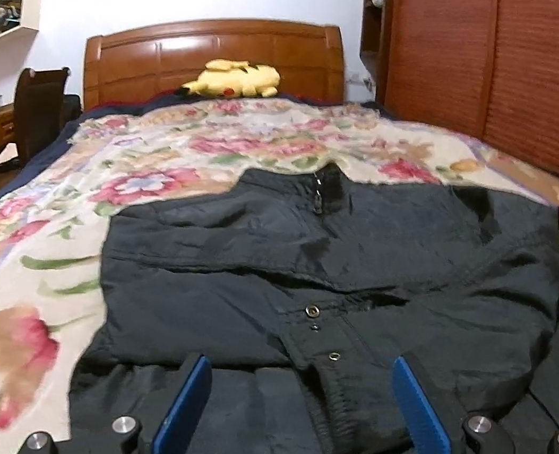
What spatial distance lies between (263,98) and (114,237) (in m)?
1.343

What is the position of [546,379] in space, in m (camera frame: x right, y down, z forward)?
(0.194, 0.103, 0.158)

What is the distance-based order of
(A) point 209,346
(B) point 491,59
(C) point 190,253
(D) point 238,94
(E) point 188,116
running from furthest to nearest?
1. (D) point 238,94
2. (E) point 188,116
3. (B) point 491,59
4. (C) point 190,253
5. (A) point 209,346

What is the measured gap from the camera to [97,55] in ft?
4.591

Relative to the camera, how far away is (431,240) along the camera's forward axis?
1.206 feet

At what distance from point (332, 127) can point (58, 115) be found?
1168 millimetres

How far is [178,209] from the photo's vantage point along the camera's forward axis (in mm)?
381

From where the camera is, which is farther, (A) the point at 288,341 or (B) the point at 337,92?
(B) the point at 337,92

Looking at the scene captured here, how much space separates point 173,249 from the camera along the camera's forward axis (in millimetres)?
295

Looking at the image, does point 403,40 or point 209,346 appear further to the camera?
point 403,40

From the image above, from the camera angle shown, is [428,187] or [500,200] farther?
[428,187]

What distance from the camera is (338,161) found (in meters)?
0.686

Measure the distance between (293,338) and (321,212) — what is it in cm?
23.9

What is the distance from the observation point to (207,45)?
1.547 meters

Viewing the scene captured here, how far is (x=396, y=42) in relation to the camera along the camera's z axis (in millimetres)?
1391

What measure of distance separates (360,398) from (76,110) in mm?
1839

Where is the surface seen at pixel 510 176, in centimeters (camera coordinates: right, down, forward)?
(51.5, -13.5, 60.2)

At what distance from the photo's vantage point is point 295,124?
120.4 cm

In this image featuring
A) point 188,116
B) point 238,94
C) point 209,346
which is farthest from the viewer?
point 238,94

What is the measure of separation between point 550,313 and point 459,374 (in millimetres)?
105

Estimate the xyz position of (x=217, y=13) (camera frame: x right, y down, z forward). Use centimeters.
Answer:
(-36.8, -122.1, 154.1)

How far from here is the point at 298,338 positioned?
21.7cm

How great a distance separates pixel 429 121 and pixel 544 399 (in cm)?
134.7
